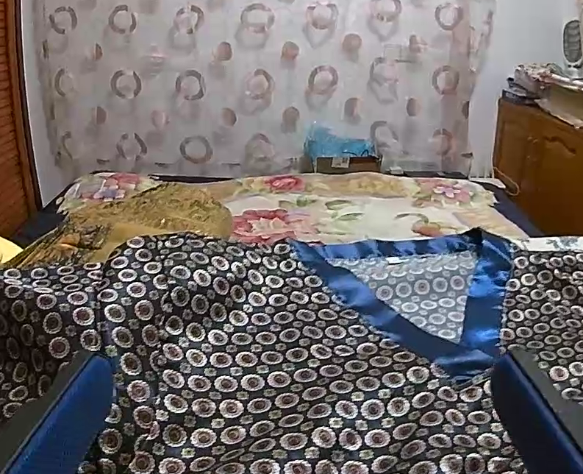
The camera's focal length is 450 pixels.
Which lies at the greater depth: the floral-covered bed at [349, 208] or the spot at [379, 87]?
The spot at [379, 87] lies farther out.
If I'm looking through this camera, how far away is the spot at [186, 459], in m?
0.25 meters, roughly.
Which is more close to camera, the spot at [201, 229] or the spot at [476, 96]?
Going with the spot at [201, 229].
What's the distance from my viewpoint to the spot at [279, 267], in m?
0.43 meters or so.
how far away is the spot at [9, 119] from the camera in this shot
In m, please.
Depth: 1.10 meters.
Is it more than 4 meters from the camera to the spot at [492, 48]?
Nope
